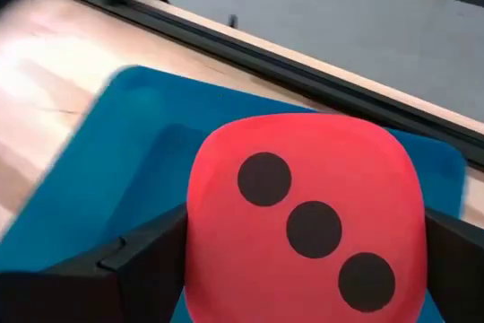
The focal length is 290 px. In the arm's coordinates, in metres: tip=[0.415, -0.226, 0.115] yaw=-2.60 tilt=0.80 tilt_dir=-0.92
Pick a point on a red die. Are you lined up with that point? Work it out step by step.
Red die: at (306, 234)
Spot straight below the gripper: (302, 212)
Gap right in the image ~ 0.001 m
Gap up in the image ~ -0.012 m
Image right, in the arm's axes = (cos(yaw), sin(yaw)) = (cos(-2.60), sin(-2.60)) = (-0.857, -0.516)
Image up, in the arm's axes = (-sin(yaw), cos(yaw)) = (0.516, -0.857)
Move = gap right * image right + gap up * image up = 0.001 * (-0.857, -0.516) + (-0.012) * (0.516, -0.857) = (-0.007, 0.010) m
New position = tip + move = (0.415, -0.226) + (-0.007, 0.010) = (0.408, -0.216) m
Distance to move = sqrt((-0.007)**2 + 0.010**2) = 0.012 m
Lined up (within 0.02 m)? 0.012 < 0.02, so yes
